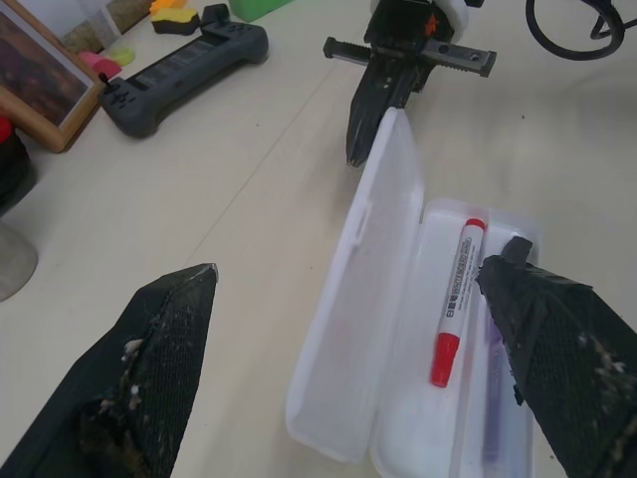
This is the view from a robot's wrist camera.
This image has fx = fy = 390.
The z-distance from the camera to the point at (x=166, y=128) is 18.8 in.
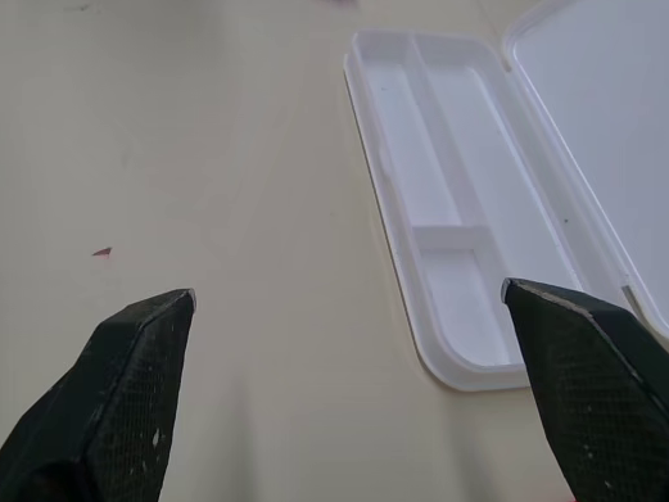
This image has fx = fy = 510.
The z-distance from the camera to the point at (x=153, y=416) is 3.0 in.
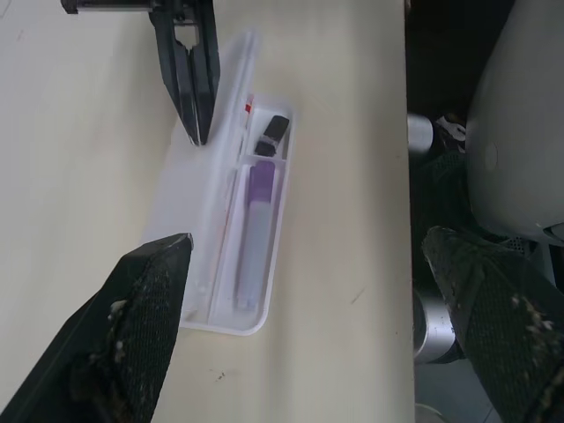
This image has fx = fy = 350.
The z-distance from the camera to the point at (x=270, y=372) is 9.7 in.
